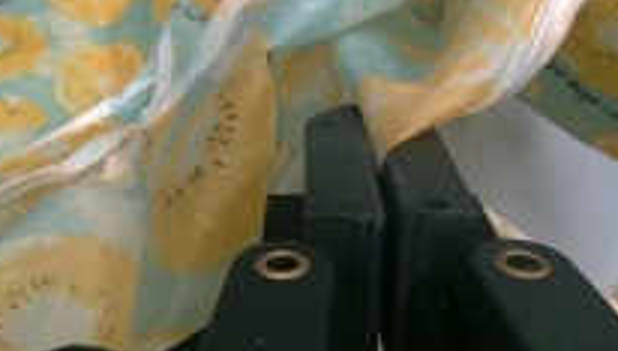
Operator: From this vantage point, how far off is pixel (x=532, y=190)?
Robot: 12.0 in
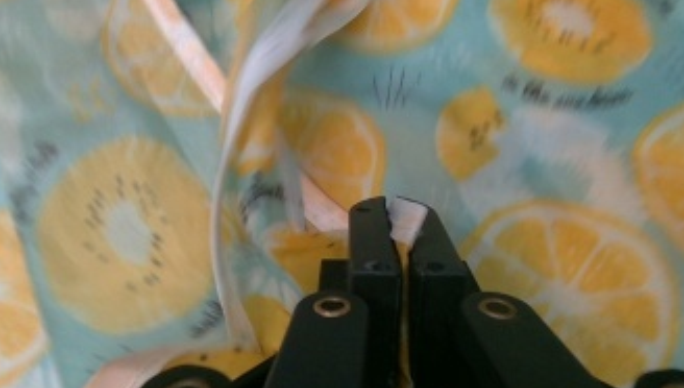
Operator: From this vantage point, how far off is the pale strap at pixel (x=236, y=111)?
Robot: 4.3 in
